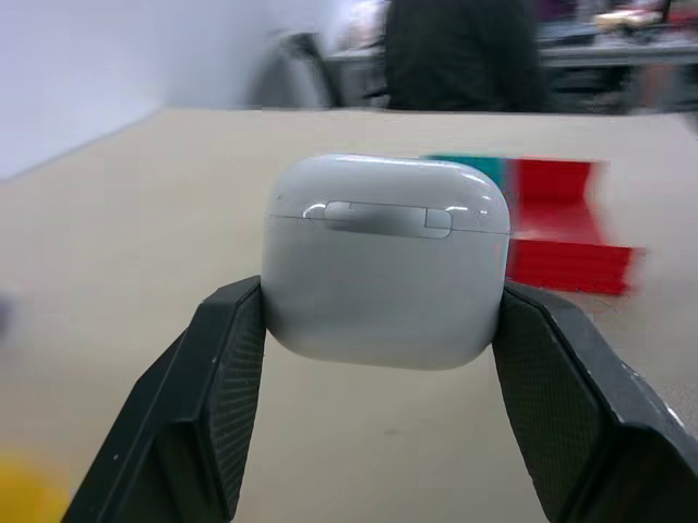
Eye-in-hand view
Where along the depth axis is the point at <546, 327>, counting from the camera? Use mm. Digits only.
72
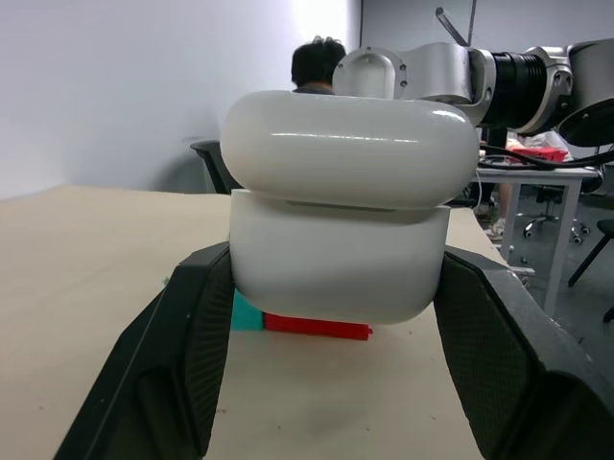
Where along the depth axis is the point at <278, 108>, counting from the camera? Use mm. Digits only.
77
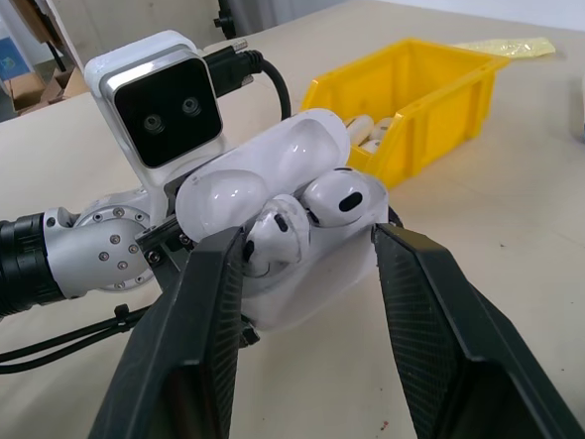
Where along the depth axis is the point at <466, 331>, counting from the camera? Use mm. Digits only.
60
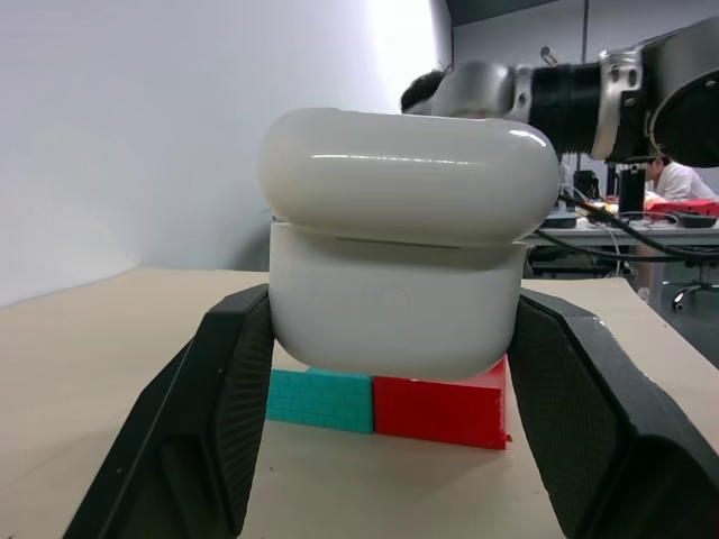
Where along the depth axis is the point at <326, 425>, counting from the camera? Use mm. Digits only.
276
